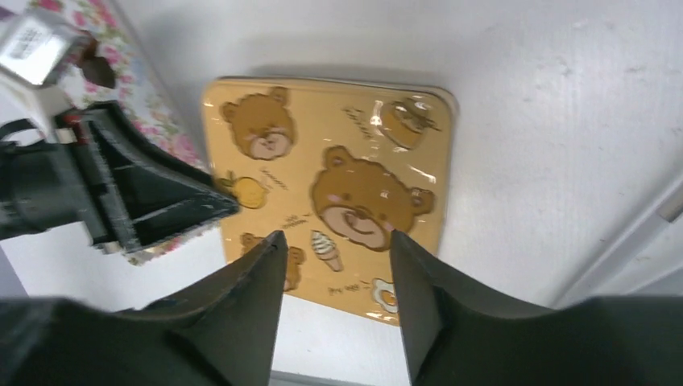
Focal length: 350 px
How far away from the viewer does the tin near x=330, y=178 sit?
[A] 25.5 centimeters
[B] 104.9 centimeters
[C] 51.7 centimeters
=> [A]
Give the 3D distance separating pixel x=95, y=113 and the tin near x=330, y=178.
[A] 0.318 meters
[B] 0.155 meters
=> [B]
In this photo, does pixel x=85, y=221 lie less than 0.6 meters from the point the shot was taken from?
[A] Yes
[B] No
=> [A]
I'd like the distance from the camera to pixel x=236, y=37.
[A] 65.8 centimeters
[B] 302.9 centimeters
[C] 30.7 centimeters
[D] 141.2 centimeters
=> [C]
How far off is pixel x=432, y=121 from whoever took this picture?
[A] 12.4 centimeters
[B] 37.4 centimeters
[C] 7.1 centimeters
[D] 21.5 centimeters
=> [D]
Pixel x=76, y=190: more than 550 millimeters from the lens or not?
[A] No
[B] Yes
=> [A]
